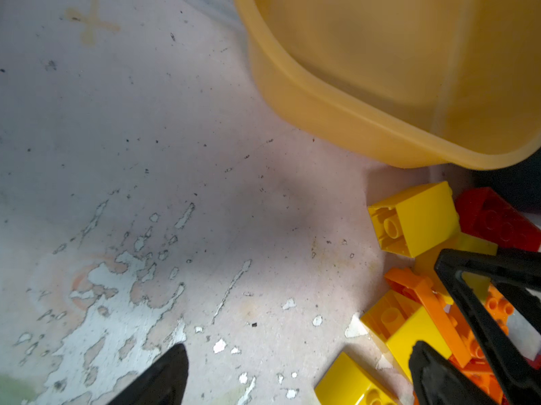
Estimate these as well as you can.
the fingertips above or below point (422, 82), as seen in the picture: below
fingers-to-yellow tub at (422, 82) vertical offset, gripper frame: up: 9.6 centimeters
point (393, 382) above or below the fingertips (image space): below
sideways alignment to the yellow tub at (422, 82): right: 9.1 centimeters
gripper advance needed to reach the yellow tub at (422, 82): 12.4 centimeters
